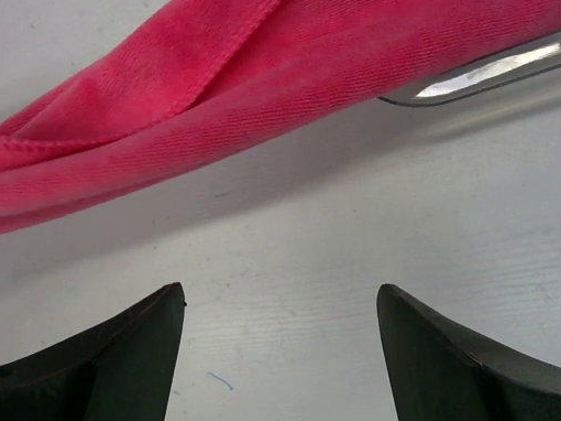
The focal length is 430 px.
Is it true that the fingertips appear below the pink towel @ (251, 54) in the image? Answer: Yes.
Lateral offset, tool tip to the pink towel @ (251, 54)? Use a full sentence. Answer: For the fingers to line up with the pink towel @ (251, 54), the hand should shift 1.3 cm left.
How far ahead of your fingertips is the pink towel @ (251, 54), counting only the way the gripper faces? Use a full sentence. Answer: Along the gripper's pointing direction, the pink towel @ (251, 54) lies ahead of the fingertips by 9.6 cm.
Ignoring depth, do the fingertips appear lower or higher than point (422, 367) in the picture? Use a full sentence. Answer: The fingertips are higher in the picture.
